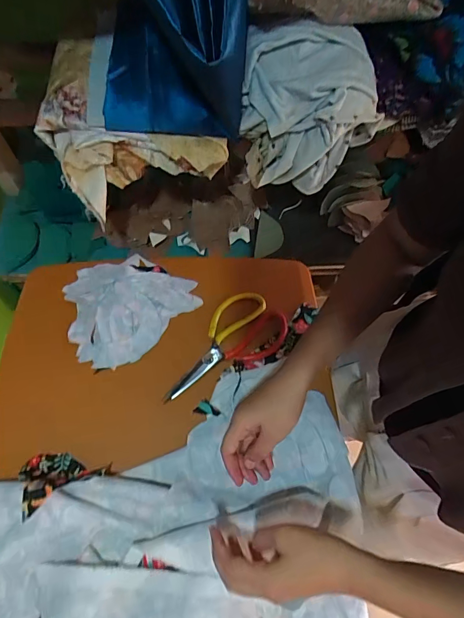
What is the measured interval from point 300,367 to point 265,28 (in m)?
0.426

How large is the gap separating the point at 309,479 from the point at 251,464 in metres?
0.116

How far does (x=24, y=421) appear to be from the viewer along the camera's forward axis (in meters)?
0.575

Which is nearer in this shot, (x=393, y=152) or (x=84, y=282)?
(x=84, y=282)

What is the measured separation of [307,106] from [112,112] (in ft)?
0.819

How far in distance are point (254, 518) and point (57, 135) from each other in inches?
21.31

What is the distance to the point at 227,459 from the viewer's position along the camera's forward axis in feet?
1.318

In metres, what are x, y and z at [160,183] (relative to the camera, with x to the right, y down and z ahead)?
(-0.148, -0.260, 0.799)

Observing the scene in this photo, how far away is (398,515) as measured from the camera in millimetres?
496

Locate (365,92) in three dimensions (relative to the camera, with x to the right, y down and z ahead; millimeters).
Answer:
(171, -278, 496)

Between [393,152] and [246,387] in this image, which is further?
[393,152]

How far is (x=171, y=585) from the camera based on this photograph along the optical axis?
42.6 cm

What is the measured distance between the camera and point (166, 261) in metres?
0.643

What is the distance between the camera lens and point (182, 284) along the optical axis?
2.047 feet

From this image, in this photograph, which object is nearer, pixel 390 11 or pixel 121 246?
pixel 390 11

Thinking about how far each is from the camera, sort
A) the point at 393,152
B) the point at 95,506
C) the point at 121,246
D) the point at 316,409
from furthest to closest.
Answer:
the point at 393,152, the point at 121,246, the point at 316,409, the point at 95,506

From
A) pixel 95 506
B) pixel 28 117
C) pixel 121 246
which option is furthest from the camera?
pixel 121 246

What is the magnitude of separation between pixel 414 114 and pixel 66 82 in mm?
472

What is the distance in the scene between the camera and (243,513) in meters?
0.434

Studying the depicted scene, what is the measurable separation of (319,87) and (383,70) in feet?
0.434

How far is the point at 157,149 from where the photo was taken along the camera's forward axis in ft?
1.730

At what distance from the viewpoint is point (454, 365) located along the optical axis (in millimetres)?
272

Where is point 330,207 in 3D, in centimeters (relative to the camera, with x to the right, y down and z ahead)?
(19.6, -20.3, 77.1)
